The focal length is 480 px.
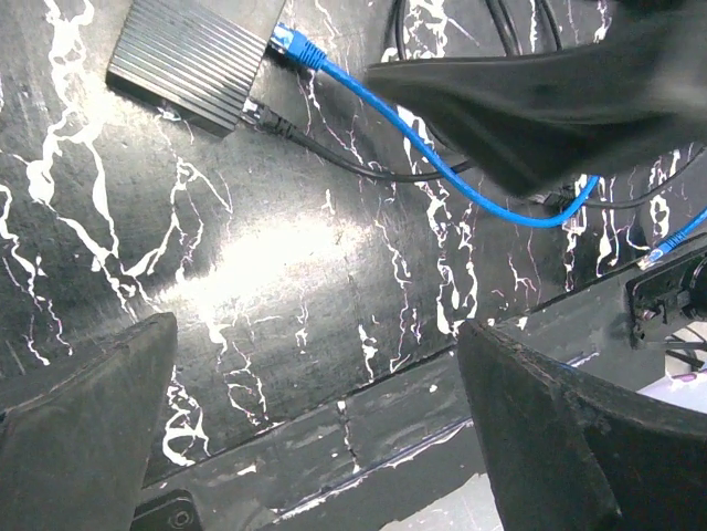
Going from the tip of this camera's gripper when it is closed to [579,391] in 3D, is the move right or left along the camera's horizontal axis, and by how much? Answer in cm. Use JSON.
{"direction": "right", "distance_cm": 5.3}

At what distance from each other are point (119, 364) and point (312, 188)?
8.13 inches

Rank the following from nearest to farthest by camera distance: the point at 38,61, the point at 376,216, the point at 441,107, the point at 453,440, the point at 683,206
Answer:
the point at 441,107, the point at 38,61, the point at 376,216, the point at 453,440, the point at 683,206

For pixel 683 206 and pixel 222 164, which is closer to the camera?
pixel 222 164

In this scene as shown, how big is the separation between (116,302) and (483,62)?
217mm

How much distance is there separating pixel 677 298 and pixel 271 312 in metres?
0.41

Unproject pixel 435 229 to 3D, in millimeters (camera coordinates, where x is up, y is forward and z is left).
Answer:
(26, 346, -58)

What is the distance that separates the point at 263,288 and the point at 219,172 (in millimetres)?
74

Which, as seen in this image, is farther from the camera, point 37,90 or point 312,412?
point 312,412

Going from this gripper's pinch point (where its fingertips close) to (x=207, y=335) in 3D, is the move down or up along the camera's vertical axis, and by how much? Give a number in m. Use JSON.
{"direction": "down", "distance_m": 0.023}

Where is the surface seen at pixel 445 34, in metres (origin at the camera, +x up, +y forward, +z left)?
(0.154, 0.324, -0.061)

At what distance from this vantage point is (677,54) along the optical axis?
10.2 cm

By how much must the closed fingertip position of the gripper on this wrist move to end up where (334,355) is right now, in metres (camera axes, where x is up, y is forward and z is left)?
(-0.042, 0.175, 0.001)

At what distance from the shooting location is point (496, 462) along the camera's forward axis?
0.387 ft

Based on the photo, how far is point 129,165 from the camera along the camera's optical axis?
248 mm

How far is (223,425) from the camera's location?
0.29 metres

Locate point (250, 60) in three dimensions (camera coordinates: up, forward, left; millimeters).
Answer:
(106, 245, 54)

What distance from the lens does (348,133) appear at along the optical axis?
0.30 meters

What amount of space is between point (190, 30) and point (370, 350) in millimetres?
224

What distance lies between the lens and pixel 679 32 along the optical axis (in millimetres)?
103

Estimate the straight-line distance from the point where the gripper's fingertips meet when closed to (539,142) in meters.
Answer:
0.09

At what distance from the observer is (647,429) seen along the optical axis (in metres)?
0.07

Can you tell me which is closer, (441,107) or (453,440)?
(441,107)

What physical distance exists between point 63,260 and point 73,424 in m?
0.19

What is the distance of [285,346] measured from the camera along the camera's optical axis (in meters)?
0.31

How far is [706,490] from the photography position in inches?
2.25

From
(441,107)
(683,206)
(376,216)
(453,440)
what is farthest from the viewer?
(683,206)
